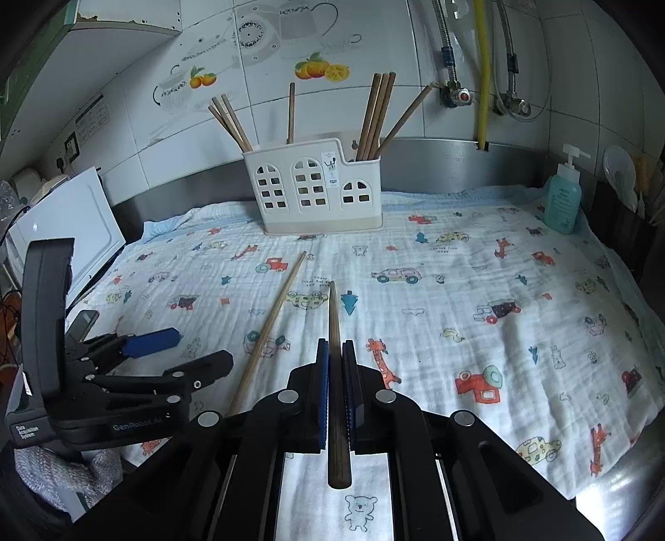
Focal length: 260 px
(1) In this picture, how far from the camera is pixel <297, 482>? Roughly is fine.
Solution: Roughly 131 mm
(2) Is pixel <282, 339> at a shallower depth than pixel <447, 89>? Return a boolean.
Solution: True
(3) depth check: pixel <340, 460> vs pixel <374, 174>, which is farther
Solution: Pixel <374, 174>
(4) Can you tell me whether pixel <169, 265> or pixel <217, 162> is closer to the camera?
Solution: Pixel <169, 265>
